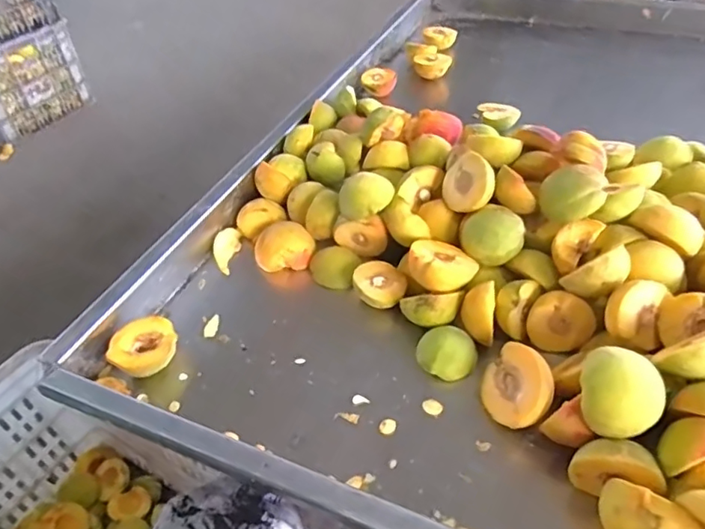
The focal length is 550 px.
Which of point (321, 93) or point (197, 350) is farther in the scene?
point (321, 93)

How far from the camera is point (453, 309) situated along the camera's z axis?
52.2 centimetres

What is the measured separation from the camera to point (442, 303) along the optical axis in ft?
1.699

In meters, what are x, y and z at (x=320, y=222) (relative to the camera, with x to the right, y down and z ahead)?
(-0.036, -0.047, 0.629)

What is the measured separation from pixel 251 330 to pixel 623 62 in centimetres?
85.3

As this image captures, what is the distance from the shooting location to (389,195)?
0.594 m

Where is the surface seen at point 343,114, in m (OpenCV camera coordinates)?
(-0.012, -0.215, 0.791)

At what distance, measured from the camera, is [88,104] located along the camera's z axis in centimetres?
190.1

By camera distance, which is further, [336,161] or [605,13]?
[605,13]

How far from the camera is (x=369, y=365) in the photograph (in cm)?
52.2

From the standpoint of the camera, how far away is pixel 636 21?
3.500 ft

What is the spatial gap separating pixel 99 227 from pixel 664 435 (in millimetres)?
1550

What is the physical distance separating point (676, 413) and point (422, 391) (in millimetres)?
198

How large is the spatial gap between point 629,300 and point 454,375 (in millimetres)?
161

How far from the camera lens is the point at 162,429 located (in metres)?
0.425

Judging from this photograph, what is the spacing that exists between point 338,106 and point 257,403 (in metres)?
0.462

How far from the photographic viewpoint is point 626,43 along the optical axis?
1.038m

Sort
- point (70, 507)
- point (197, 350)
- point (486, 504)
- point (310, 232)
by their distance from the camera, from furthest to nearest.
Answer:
point (70, 507) > point (310, 232) > point (197, 350) > point (486, 504)

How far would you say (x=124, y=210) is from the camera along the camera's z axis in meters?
1.701

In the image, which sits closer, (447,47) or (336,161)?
(336,161)

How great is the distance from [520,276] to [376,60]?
23.79 inches

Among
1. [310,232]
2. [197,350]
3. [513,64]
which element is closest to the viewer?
[197,350]

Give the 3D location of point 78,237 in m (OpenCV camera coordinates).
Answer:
(-0.740, -0.074, 1.493)
